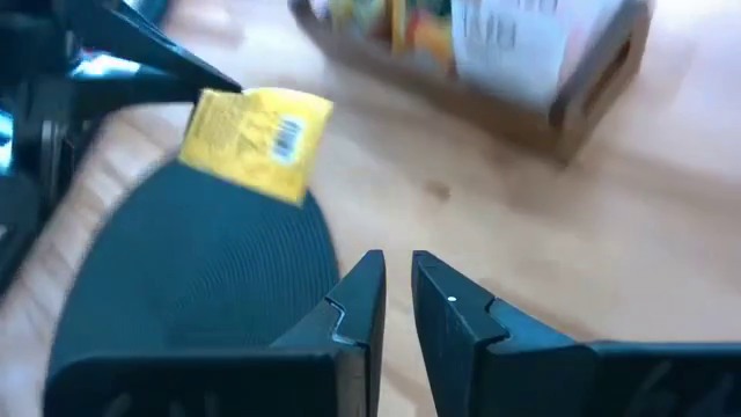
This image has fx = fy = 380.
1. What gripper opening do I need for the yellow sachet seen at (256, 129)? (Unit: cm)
Approx. 6.2 cm
